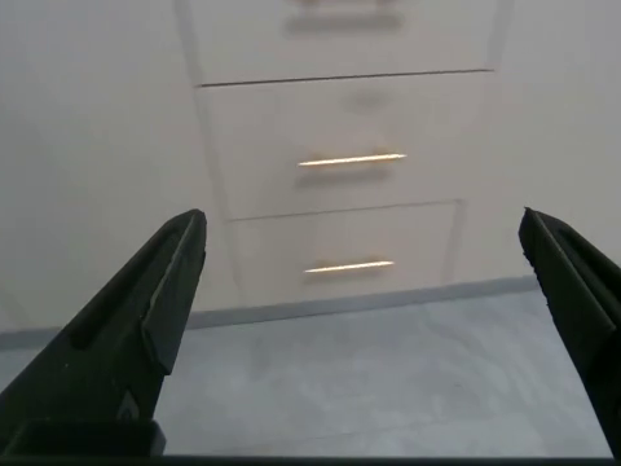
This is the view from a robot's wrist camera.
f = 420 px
- sensor-to-spot at pixel column 370, row 431 distance: 72.3cm
- camera distance the spot at pixel column 324, row 317 minus the spot at pixel column 443, row 436: 18.0cm
- the spot at pixel column 168, row 185 depth: 68.1cm
- range the spot at pixel column 316, row 436 to the spot at pixel column 309, row 379: 10.5cm
- depth of the spot at pixel column 108, row 158: 63.9cm
